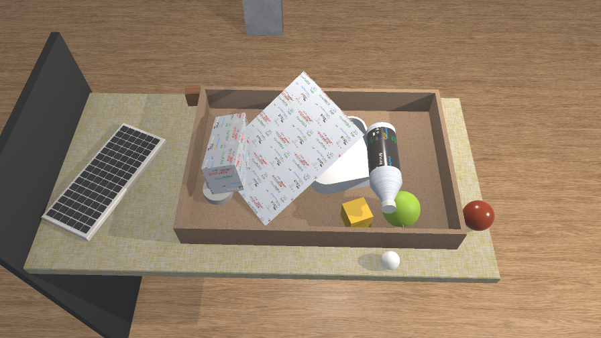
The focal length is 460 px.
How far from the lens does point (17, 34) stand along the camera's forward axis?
242.5 cm

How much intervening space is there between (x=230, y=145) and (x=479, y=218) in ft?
1.810

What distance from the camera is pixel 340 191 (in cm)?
106.9

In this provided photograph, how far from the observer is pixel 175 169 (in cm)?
111.0

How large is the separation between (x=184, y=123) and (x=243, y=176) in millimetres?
300

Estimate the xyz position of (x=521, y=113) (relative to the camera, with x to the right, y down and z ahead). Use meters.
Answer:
(1.015, -0.254, 2.103)

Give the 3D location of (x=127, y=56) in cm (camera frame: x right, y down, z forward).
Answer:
(-88.1, -57.1, 232.6)

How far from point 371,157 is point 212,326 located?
93.0 centimetres

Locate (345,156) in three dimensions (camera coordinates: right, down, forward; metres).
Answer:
(0.109, -0.030, 1.122)

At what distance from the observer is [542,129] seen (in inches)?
80.71

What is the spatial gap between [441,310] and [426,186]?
2.366 ft

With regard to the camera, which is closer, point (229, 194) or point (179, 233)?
point (179, 233)

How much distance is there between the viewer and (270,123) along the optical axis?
1054mm

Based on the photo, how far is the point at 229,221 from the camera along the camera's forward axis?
102.7 centimetres

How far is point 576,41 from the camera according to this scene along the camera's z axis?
2.377 metres

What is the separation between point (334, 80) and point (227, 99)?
1130 mm

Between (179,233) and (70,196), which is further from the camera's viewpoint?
(70,196)

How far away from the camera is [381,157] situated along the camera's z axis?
97.7 centimetres

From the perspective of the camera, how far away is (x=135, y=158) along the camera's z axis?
1.108 m

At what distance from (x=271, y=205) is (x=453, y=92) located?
1468 millimetres
